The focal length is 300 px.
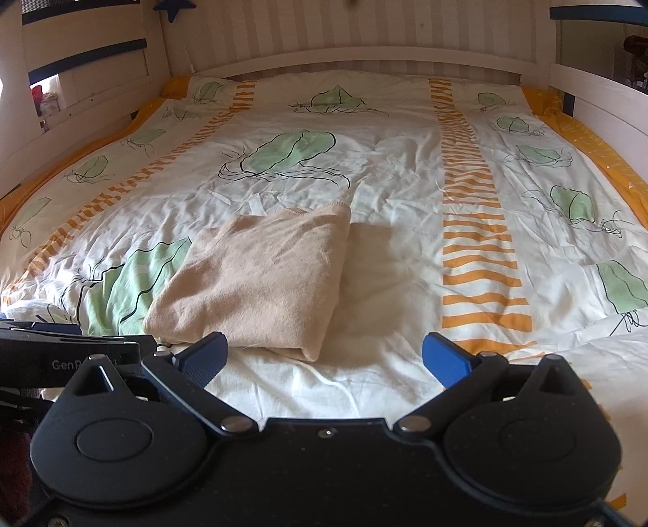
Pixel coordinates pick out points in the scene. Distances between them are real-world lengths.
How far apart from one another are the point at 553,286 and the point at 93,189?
1040 mm

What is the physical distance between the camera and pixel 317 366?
245 millimetres

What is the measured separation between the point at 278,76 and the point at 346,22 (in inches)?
16.34

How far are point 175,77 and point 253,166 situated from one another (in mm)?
1103

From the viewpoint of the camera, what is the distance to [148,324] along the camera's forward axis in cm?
25.5

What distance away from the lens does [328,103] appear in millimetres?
1073

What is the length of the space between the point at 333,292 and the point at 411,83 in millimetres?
1145

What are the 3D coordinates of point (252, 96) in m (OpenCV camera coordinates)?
(-0.323, -0.738, 1.147)

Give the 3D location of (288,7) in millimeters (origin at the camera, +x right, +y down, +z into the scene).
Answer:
(-178, -1192, 1015)

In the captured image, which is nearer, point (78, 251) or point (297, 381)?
point (297, 381)

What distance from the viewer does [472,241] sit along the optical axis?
1.187ft

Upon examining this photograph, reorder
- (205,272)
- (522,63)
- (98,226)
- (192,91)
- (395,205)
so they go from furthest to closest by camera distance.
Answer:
(192,91)
(522,63)
(98,226)
(395,205)
(205,272)

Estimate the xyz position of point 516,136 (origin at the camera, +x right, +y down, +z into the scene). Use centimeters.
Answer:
(56.2, -38.4, 71.0)

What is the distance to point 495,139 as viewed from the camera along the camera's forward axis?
2.272 feet

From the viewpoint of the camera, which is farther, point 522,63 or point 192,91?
point 192,91

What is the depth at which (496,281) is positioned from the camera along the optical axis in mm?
300

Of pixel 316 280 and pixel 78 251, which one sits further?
pixel 78 251

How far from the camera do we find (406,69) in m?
1.128

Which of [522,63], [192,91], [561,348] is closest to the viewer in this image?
[561,348]

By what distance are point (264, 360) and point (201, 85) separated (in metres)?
1.454

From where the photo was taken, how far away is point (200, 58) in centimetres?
121.5

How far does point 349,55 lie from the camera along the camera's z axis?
1105 millimetres

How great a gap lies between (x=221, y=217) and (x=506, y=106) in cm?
109.1
